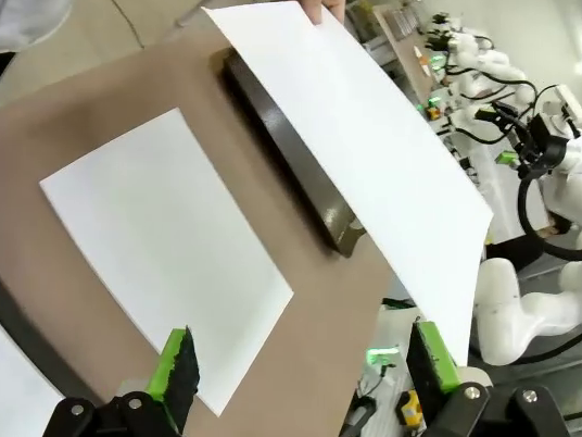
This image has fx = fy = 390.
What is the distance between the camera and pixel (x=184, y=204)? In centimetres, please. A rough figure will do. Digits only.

43

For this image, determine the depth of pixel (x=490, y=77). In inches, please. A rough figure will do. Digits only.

78

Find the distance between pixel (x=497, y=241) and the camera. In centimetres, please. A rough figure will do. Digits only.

221

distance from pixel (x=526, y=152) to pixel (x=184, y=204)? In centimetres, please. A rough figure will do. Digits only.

53

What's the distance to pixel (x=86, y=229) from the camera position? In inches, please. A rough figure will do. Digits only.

13

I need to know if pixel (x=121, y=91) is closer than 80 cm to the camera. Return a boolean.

true

